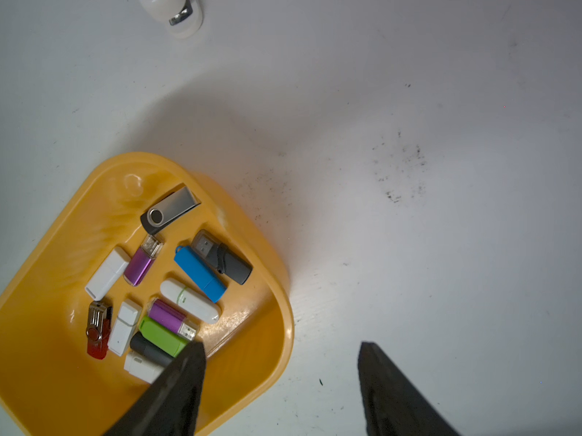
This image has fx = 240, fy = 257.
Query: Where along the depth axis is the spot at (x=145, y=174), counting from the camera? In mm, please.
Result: around 162 mm
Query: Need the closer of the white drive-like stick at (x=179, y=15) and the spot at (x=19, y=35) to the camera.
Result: the white drive-like stick at (x=179, y=15)
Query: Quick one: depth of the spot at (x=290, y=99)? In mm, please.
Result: around 183 mm
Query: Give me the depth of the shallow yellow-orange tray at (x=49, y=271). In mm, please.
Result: around 176 mm
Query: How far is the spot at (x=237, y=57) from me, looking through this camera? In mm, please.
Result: around 182 mm
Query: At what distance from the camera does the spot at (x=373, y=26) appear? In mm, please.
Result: around 171 mm
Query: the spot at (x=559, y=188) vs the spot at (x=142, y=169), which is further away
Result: the spot at (x=559, y=188)
